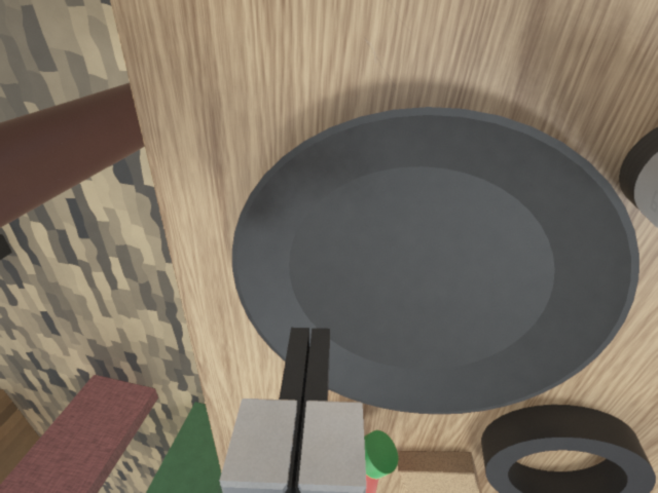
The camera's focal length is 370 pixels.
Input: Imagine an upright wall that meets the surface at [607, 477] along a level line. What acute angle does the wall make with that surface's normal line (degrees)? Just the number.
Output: 90
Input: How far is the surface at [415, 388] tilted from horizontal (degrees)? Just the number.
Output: 26
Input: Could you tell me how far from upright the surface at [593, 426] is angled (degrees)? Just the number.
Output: 0
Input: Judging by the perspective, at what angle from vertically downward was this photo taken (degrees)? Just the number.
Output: 36
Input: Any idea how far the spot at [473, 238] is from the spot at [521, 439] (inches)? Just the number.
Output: 6
